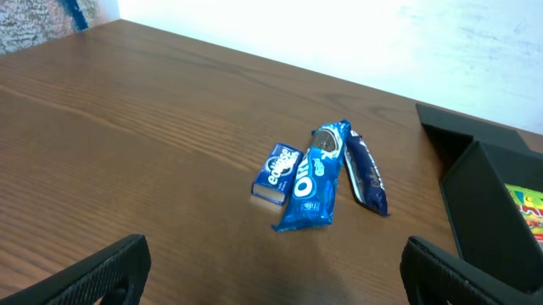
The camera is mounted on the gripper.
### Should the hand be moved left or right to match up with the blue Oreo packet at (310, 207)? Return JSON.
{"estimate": "right"}

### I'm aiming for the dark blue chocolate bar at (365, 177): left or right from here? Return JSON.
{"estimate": "right"}

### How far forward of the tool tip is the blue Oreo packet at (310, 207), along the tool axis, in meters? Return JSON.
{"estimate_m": 0.143}

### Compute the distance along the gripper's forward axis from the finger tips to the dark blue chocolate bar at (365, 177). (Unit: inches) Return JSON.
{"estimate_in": 8.4}

